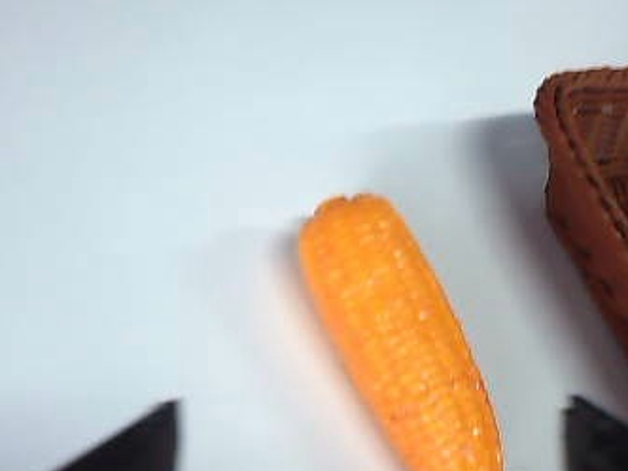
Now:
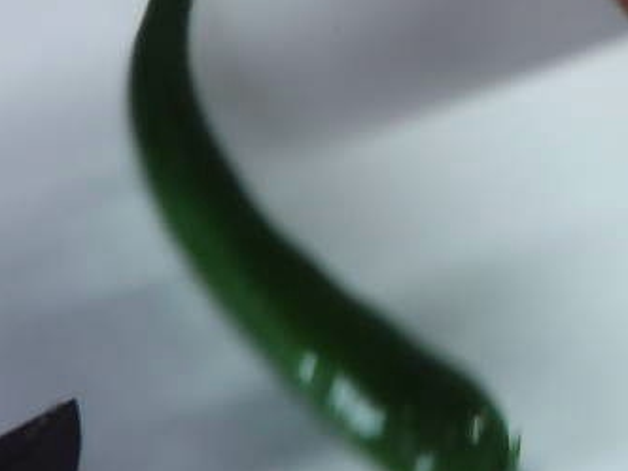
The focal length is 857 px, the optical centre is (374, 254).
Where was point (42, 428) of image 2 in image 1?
on the gripper
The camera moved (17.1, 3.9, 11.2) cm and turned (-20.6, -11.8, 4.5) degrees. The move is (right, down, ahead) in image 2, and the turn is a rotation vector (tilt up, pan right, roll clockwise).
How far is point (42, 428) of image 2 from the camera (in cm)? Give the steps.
Same point in image 1: it moves with the camera, so can't triangulate
Depth by eye ~ 9.8 cm
